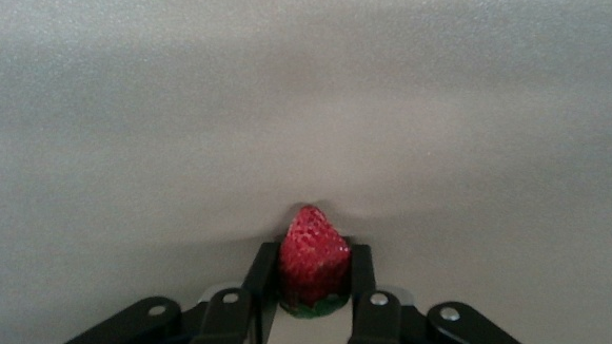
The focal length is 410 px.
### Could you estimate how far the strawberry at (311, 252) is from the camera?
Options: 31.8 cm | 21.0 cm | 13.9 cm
13.9 cm

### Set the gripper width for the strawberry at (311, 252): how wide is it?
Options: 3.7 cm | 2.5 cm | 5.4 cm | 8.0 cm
2.5 cm

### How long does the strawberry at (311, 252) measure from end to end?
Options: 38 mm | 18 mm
38 mm

